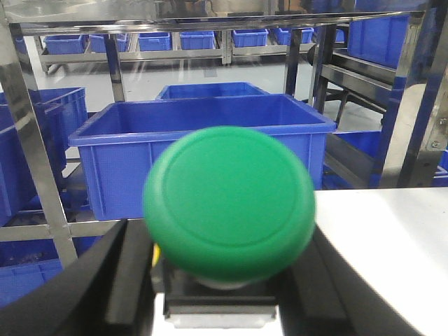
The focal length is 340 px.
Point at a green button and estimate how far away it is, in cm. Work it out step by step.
Location: (229, 203)
Endpoints: (143, 205), (315, 205)
Span in the image = 315 - 143 = 172 px
Real span ≈ 4.0 cm
Depth = focal length × real span / span in the image = 340 × 4.0 / 172 = 7.9 cm
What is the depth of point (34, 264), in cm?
91.3
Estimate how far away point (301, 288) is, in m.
0.079
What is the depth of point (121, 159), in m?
0.611
